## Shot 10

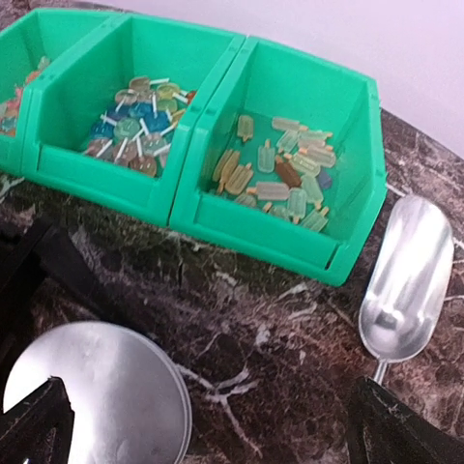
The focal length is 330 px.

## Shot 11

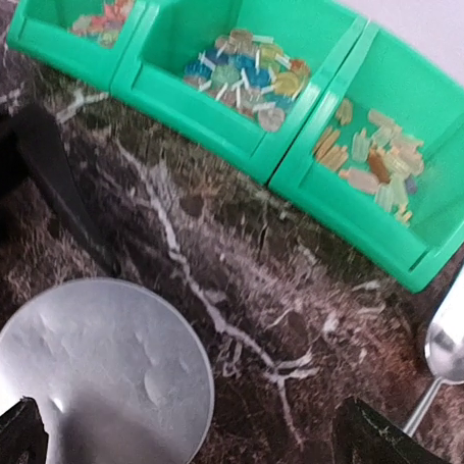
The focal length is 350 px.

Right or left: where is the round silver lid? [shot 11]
Left
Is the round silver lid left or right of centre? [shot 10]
Left
